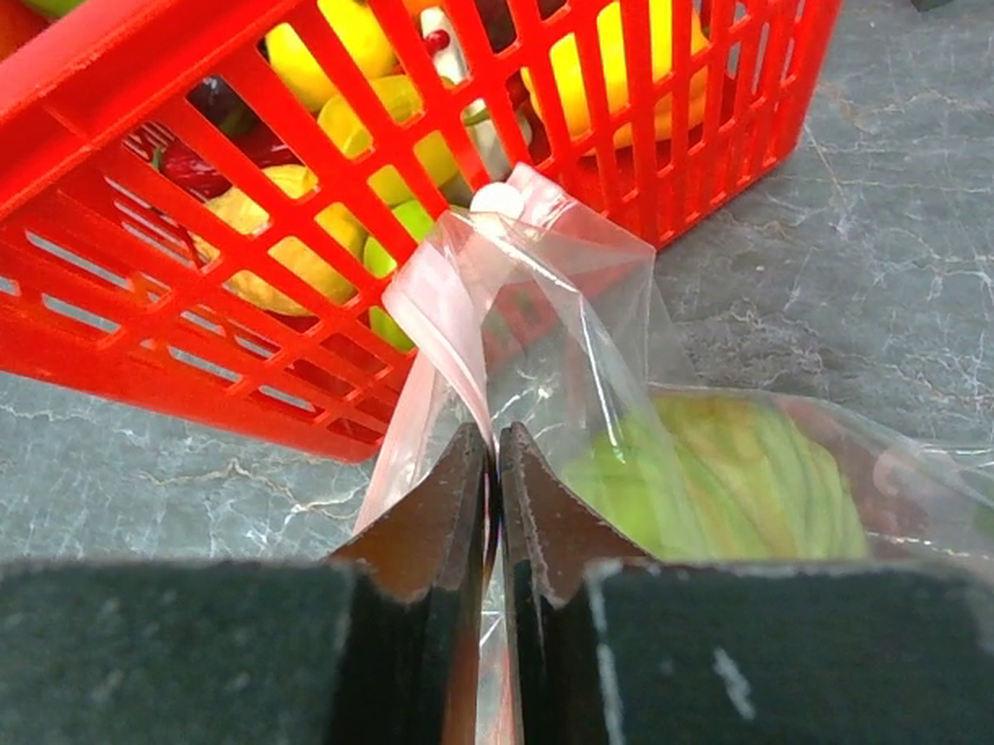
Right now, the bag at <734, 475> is 5 in from the gripper tips.
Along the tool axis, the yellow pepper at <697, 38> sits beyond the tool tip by 5 in.
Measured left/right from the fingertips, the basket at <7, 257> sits 4 in left.
